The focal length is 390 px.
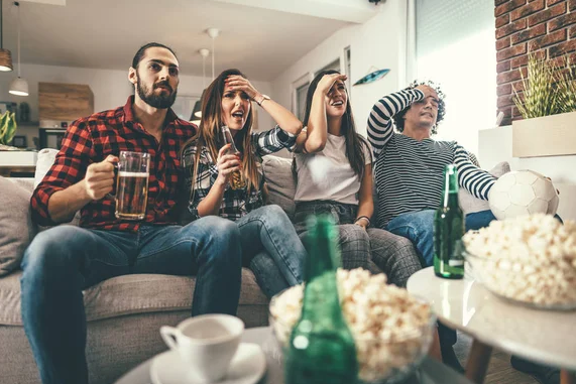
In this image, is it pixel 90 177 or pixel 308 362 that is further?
pixel 90 177

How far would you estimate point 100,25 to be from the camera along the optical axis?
4561mm

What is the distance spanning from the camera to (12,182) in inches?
53.8

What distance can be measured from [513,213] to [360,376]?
4.20ft

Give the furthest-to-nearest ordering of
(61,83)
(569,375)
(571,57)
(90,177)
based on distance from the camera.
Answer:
1. (61,83)
2. (571,57)
3. (90,177)
4. (569,375)

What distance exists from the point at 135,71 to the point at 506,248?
1535 mm

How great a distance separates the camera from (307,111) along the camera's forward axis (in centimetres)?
196

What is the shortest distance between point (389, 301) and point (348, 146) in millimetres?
1432

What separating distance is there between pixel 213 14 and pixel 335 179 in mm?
3344

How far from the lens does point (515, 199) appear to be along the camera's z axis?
1496 mm

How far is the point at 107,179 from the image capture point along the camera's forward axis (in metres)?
1.17

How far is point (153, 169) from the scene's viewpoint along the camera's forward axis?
155cm

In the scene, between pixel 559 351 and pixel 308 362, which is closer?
pixel 308 362

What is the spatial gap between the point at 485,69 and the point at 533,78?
835 mm

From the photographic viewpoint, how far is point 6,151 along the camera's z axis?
2998 mm

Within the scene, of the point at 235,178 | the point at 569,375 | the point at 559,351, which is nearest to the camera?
the point at 559,351

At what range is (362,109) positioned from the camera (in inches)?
173

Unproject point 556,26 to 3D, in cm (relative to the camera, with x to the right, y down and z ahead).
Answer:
(163, -100, 236)

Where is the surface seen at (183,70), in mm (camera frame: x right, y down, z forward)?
(-1724, -2005, 6441)

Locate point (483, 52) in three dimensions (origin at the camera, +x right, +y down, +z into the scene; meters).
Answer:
(1.51, -1.07, 3.01)

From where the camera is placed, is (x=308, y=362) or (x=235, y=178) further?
(x=235, y=178)

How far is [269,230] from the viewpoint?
1.33 meters

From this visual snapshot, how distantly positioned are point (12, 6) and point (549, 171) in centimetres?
502
